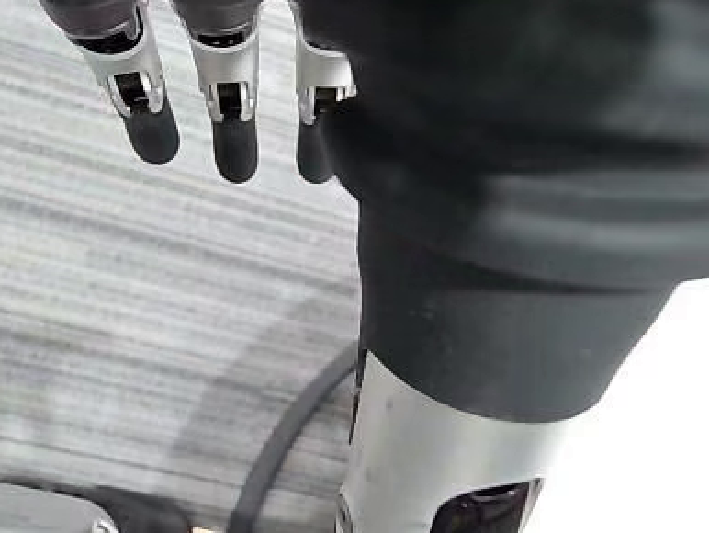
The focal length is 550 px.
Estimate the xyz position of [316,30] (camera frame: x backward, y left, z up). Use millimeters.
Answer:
(-67, 5, 28)

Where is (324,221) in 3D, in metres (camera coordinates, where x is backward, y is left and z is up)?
(-0.681, 0.038, 0.054)

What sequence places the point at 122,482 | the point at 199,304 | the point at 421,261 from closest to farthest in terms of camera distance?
the point at 421,261, the point at 122,482, the point at 199,304

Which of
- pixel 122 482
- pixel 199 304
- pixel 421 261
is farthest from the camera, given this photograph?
pixel 199 304

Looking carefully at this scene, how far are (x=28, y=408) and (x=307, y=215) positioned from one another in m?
0.37

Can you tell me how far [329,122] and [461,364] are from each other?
1.35 inches

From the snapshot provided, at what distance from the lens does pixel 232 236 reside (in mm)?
637

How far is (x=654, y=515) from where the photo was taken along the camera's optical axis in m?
0.24

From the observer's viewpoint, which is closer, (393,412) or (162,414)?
(393,412)

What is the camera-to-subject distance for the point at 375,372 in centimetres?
7.6

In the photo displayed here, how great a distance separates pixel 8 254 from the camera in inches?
21.76

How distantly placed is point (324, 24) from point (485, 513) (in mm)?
67

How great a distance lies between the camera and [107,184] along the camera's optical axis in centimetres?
61.0

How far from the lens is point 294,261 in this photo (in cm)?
65.1

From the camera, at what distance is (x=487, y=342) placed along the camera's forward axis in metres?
0.07

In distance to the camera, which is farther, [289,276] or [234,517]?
[289,276]

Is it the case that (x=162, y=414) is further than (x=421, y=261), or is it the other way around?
(x=162, y=414)

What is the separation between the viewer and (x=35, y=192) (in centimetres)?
58.3

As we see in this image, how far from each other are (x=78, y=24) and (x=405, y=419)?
10.5 cm

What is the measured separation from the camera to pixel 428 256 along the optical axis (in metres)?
0.06

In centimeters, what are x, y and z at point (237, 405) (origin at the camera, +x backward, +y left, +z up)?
(-57.2, 12.5, -14.8)

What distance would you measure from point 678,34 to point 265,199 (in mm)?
633

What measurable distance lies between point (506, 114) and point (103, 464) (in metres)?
0.57
